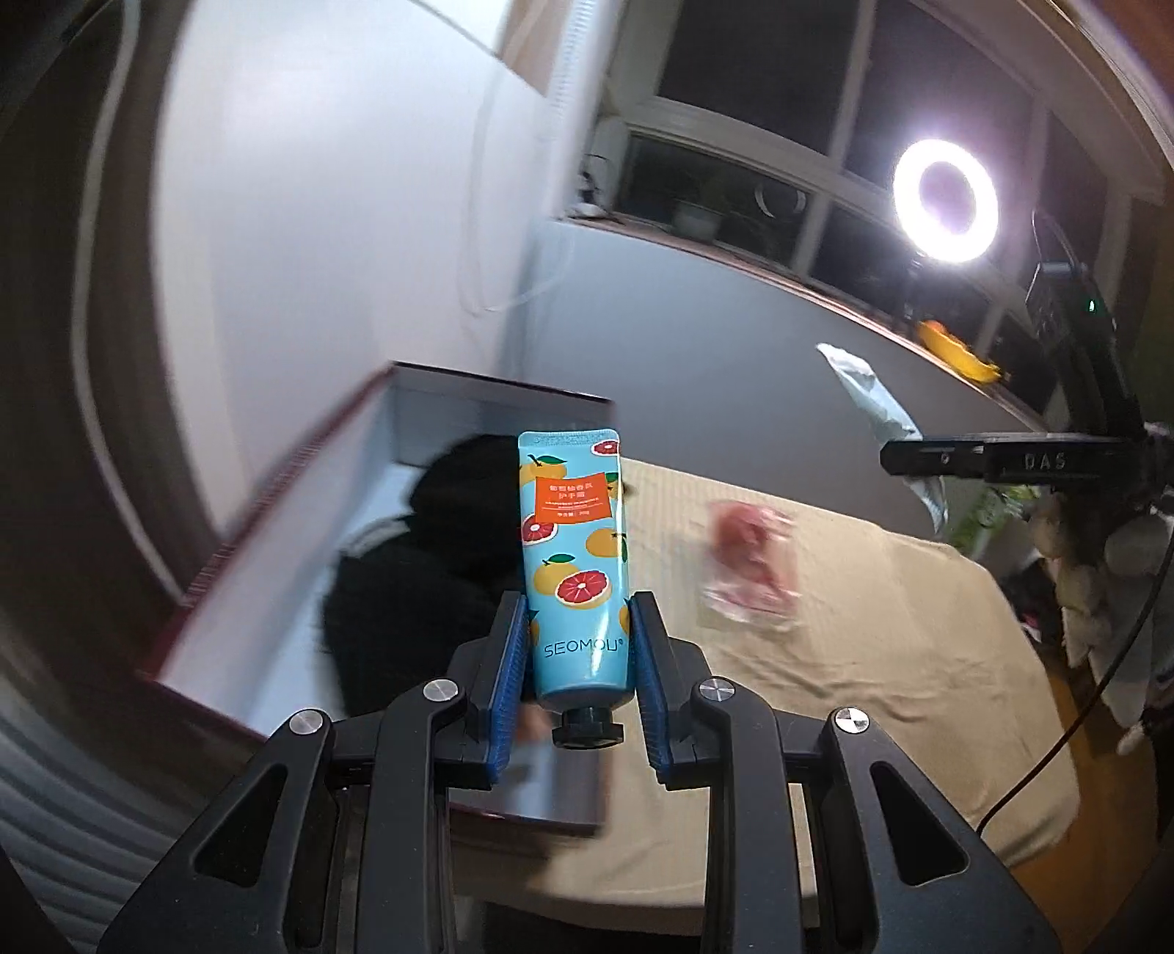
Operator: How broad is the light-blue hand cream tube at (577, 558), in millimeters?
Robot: 27 mm
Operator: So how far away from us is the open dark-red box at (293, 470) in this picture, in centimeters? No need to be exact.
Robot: 22 cm
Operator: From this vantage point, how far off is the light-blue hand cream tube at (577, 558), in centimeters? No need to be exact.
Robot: 12 cm
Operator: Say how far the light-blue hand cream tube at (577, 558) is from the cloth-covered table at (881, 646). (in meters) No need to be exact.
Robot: 0.36 m
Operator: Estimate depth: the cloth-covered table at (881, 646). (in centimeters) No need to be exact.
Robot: 32 cm
